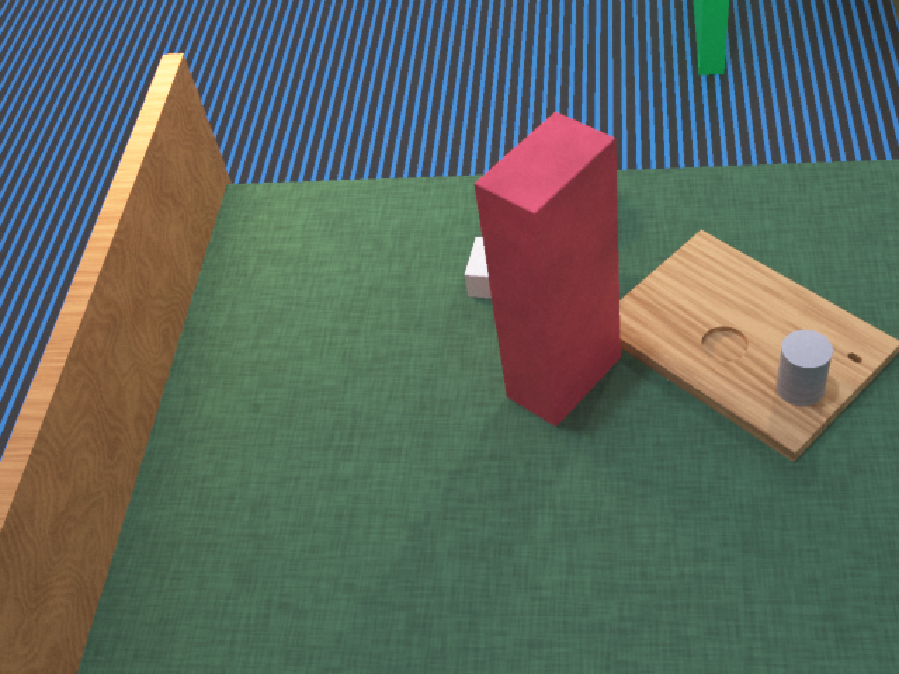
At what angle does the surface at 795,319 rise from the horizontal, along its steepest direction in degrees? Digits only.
0
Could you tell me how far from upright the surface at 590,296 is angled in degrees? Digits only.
0
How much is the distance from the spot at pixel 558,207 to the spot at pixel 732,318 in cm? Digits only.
27.2
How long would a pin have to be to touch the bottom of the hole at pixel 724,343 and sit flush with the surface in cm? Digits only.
0.7
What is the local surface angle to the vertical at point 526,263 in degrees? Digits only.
0
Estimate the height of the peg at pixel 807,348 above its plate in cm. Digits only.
5.0
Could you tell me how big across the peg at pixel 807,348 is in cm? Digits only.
3.8
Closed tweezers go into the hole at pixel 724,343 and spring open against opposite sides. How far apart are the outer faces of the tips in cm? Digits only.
3.8
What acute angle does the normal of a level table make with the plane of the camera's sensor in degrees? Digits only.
50
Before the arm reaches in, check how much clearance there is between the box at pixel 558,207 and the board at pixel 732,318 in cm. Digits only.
0.8
